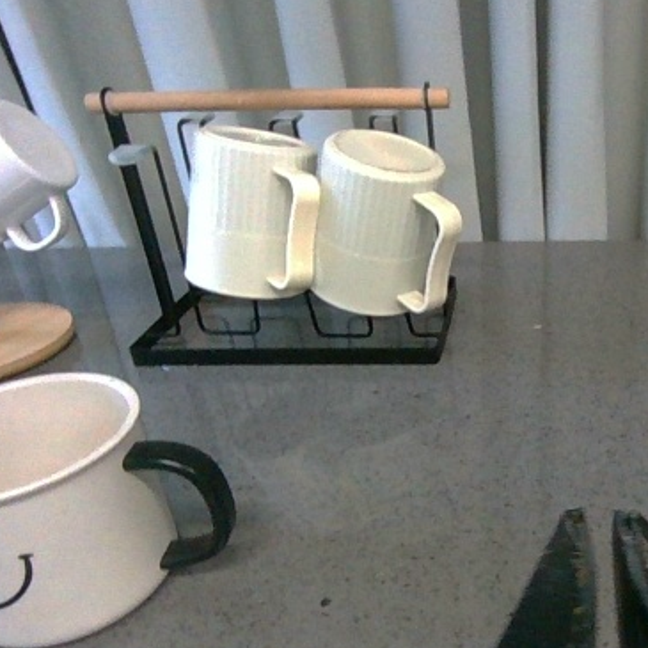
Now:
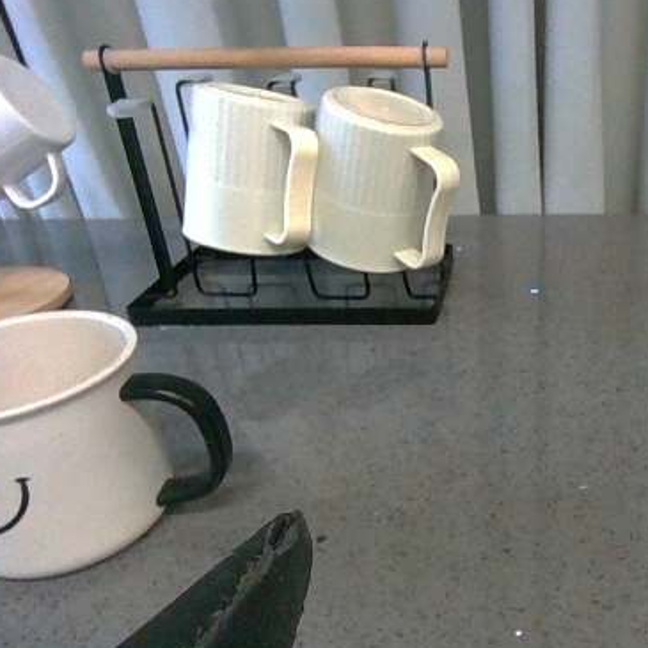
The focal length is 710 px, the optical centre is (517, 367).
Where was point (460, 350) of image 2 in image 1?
[463, 392]
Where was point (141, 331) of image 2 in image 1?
[143, 374]
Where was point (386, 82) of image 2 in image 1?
[387, 120]
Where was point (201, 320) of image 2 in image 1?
[204, 360]
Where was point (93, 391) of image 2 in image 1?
[96, 465]
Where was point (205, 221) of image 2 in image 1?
[207, 267]
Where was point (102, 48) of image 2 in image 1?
[103, 91]
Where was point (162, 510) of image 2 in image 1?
[166, 573]
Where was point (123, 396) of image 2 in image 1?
[126, 466]
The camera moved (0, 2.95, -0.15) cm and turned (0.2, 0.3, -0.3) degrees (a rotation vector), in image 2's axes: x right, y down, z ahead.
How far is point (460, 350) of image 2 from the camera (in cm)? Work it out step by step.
Same point in image 1: (463, 392)
Lens distortion: small
With the camera's turn undone = (463, 392) rotated by (-0.2, -0.3, 0.3) degrees = (459, 394)
Parallax in y = 394 - 350 = 44 px
Pixels from centre = 394 - 367 = 27 px
Depth = (focal length × move down - pixels from centre × move ahead) / parallax = (710 × 2.95 - 27 × (-0.15)) / 44 = (2094.5 - (-4.05)) / 44 = 2098.55 / 44 = 47.7 cm
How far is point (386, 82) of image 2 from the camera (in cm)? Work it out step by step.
Same point in image 1: (387, 120)
Lens distortion: small
With the camera's turn undone = (387, 120) rotated by (-0.2, -0.3, 0.3) degrees = (385, 122)
Parallax in y = 122 - 82 = 40 px
Pixels from centre = 122 - 367 = -245 px
Depth = (focal length × move down - pixels from centre × move ahead) / parallax = (710 × 2.95 - (-245) × (-0.15)) / 40 = (2094.5 - 36.75) / 40 = 2057.75 / 40 = 51.4 cm
